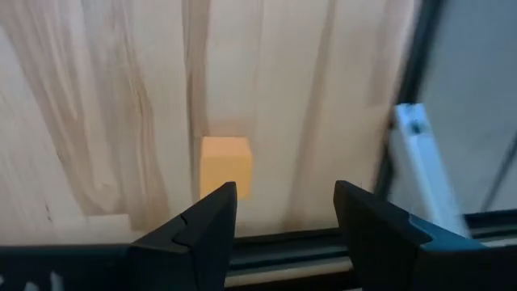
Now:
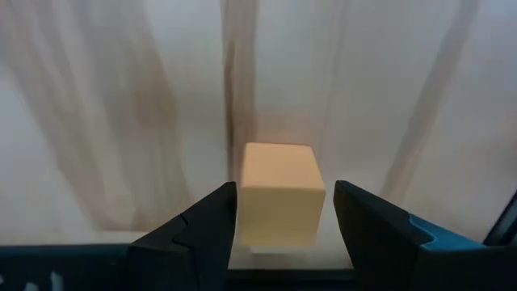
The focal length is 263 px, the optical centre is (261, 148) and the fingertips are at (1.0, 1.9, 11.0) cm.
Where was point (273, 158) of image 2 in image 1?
[221, 144]
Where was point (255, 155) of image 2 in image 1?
[209, 142]
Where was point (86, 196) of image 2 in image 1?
[79, 185]
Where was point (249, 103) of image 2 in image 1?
[204, 109]
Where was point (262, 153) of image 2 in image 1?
[214, 144]
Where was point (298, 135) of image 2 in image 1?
[238, 130]
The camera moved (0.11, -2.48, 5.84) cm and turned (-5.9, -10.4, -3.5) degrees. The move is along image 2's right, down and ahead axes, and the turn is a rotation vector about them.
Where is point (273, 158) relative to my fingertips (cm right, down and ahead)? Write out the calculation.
Same point in image 1: (221, 144)
Lens distortion: small
With the camera's turn undone = (221, 144) rotated by (5.9, 10.4, 3.5) degrees = (270, 116)
Parallax in y = 116 − 158 = -42 px
Pixels from centre = 116 − 148 = -32 px
Depth = (focal length × move down − pixels from centre × move ahead) ÷ parallax = (263 × (-2.48) − (-32) × 5.84) ÷ (-42) = (-652.24 − (-186.88)) ÷ (-42) = -465.36 ÷ (-42) = 11.1 cm
Right of the camera = (x − centre x) × depth ÷ focal length = (273 − 261) × 11.1 ÷ 263 = 0.5 cm
Down from the camera = (y − centre y) × depth ÷ focal length = (158 − 148) × 11.1 ÷ 263 = 0.4 cm
From the fingertips = (right, down, depth) − fingertips = (0.5, 0.4, 11.1) − (1.0, 1.9, 11.0) = (-0.5, -1.5, 0.1) cm
Between the fingers? maybe
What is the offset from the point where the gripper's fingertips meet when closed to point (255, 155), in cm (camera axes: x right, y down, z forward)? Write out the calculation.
Same point in image 1: (209, 142)
Lens distortion: small
With the camera's turn undone = (209, 142) rotated by (5.9, 10.4, 3.5) degrees = (258, 113)
Parallax in y = 113 − 155 = -42 px
Pixels from centre = 113 − 148 = -35 px
Depth = (focal length × move down − pixels from centre × move ahead) ÷ parallax = (263 × (-2.48) − (-35) × 5.84) ÷ (-42) = (-652.24 − (-204.4)) ÷ (-42) = -447.84 ÷ (-42) = 10.7 cm
Right of the camera = (x − centre x) × depth ÷ focal length = (255 − 261) × 10.7 ÷ 263 = -0.2 cm
Down from the camera = (y − centre y) × depth ÷ focal length = (155 − 148) × 10.7 ÷ 263 = 0.3 cm
From the fingertips = (right, down, depth) − fingertips = (-0.2, 0.3, 10.7) − (1.0, 1.9, 11.0) = (-1.2, -1.6, -0.3) cm
Between the fingers? maybe
